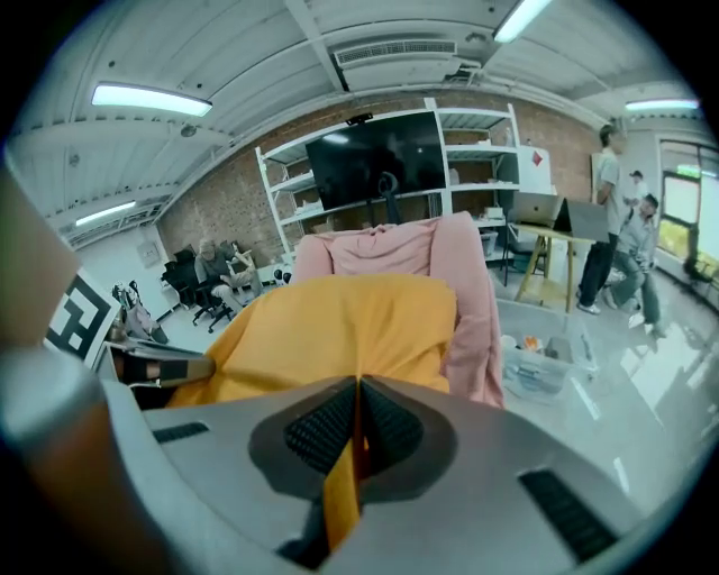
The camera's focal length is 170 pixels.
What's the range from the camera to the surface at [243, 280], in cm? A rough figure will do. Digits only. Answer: 191
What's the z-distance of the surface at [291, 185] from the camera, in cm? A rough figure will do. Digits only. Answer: 172
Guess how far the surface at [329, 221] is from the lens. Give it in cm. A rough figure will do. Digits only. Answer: 180
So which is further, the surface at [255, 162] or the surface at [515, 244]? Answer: surface at [255, 162]
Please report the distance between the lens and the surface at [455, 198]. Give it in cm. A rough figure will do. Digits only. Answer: 195
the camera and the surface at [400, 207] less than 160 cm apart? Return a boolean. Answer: false
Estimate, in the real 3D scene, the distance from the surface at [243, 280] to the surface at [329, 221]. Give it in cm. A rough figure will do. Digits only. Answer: 133
